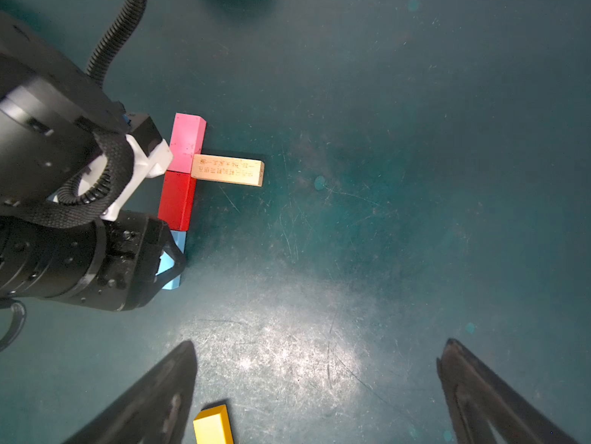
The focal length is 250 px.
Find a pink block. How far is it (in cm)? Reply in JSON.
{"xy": [190, 125], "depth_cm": 28.6}
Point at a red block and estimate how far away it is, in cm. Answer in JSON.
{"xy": [180, 185], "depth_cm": 28.3}
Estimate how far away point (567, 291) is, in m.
0.267
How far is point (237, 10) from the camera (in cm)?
31.1
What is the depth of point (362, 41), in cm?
29.9
